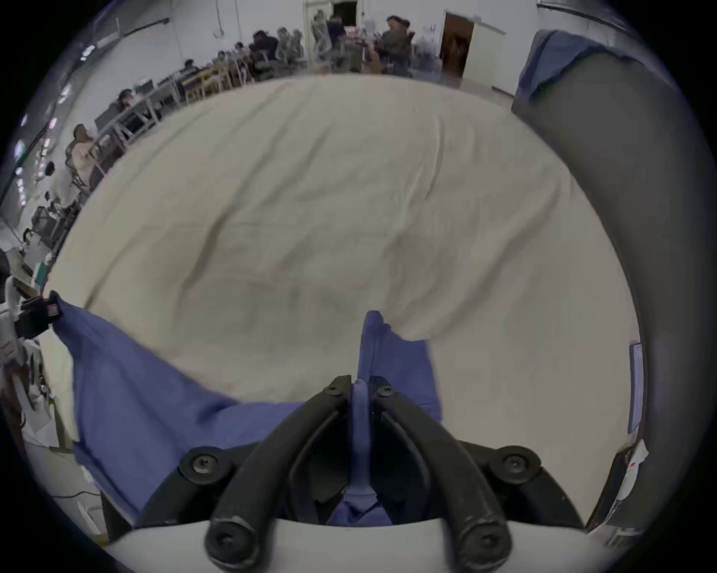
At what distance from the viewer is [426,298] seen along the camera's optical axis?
186 mm

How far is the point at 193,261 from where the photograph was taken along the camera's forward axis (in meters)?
0.199

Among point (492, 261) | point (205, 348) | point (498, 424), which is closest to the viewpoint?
point (498, 424)

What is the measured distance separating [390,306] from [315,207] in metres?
0.141

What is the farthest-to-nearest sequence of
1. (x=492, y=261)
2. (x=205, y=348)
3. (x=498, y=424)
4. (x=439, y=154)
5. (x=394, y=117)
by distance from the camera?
1. (x=394, y=117)
2. (x=439, y=154)
3. (x=492, y=261)
4. (x=205, y=348)
5. (x=498, y=424)

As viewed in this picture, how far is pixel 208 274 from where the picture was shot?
0.193 metres

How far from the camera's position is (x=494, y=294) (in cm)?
18.9

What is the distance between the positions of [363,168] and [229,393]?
0.996 feet

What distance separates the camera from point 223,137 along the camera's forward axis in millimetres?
333

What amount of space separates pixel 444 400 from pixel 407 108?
23.12 inches

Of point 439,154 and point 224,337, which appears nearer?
point 224,337

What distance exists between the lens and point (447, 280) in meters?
0.194

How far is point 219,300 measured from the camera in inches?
7.13

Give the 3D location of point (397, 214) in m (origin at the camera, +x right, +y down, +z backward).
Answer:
(0.043, -0.082, -0.228)

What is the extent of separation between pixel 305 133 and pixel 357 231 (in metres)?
0.257

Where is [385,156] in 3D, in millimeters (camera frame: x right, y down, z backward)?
(40, -197, -280)

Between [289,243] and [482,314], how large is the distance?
20.4cm

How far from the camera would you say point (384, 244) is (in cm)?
20.9

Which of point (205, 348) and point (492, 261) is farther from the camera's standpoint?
point (492, 261)

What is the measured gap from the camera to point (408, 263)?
20.1 centimetres

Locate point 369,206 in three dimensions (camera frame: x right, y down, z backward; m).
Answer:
(0.013, -0.092, -0.232)

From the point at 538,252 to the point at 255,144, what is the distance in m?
0.489

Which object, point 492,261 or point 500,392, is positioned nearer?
point 500,392
